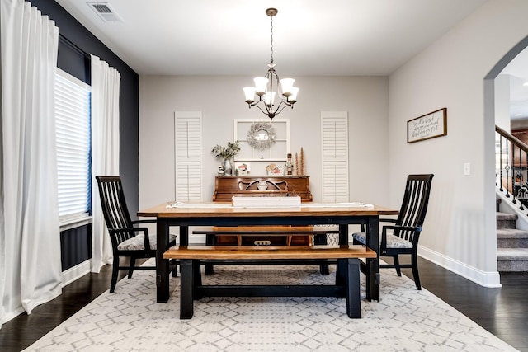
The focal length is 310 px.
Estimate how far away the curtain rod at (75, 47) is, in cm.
328.0
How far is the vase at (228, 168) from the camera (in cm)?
495.3
